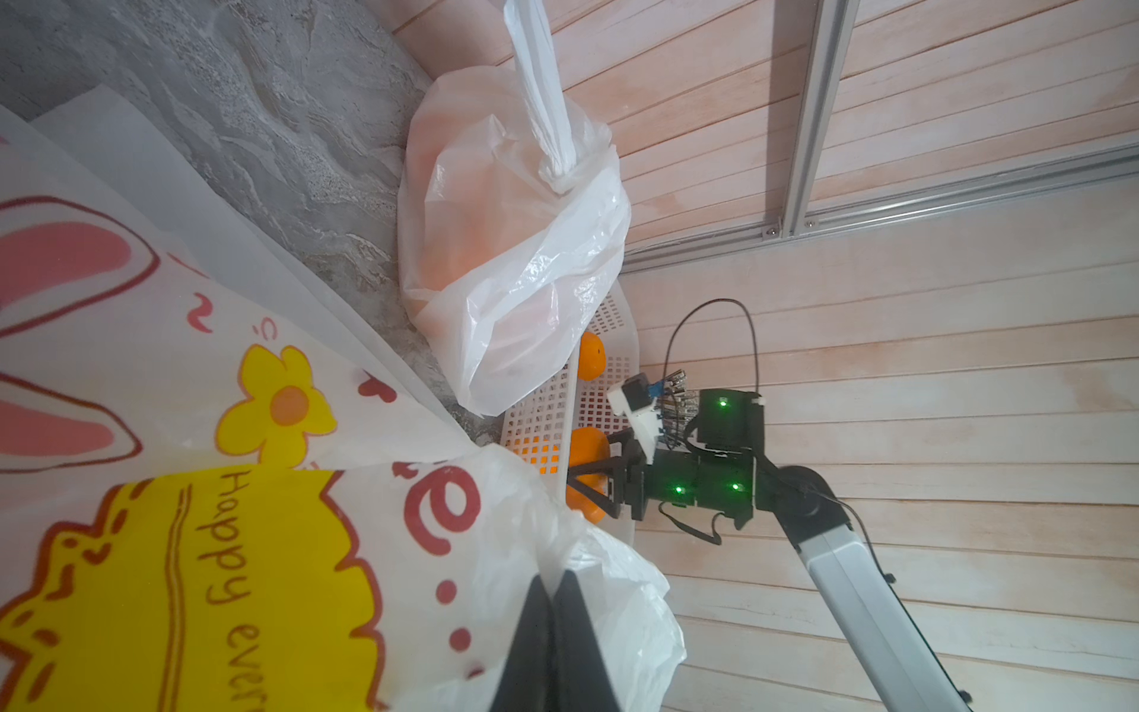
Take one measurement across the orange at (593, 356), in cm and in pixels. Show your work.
Real size ≈ 6.6 cm
Edges: (591, 380), (595, 335)
Size in pixels = √((595 − 591)² + (380 − 335)²) = 45 px
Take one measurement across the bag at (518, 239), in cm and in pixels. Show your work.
Real size ≈ 23.7 cm
Edges: (434, 83), (575, 346)
Size in pixels = √((575 − 434)² + (346 − 83)²) = 298 px
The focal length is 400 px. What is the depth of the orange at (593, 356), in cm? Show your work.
Distance from the camera = focal length × real size / size in pixels = 400 × 6.6 / 45 = 58.7 cm
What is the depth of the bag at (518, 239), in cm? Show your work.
Distance from the camera = focal length × real size / size in pixels = 400 × 23.7 / 298 = 31.8 cm
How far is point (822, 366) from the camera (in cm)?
68.4
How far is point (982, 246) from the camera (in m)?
0.62
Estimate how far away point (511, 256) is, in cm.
26.1
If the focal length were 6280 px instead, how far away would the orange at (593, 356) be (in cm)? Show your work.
Distance from the camera = focal length × real size / size in pixels = 6280 × 6.6 / 45 = 921.1 cm
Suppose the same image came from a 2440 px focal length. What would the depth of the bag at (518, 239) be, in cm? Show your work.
Distance from the camera = focal length × real size / size in pixels = 2440 × 23.7 / 298 = 194.1 cm
